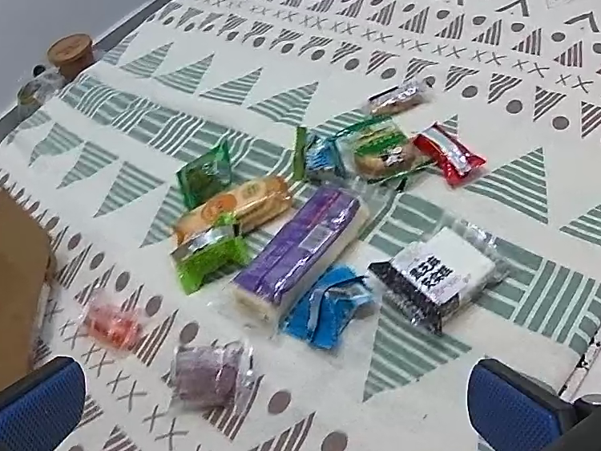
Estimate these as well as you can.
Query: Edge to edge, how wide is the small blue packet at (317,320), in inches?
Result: about 1.3 inches
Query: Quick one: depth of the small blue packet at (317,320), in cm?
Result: about 38.5 centimeters
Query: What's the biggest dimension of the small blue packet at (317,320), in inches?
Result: about 2.2 inches
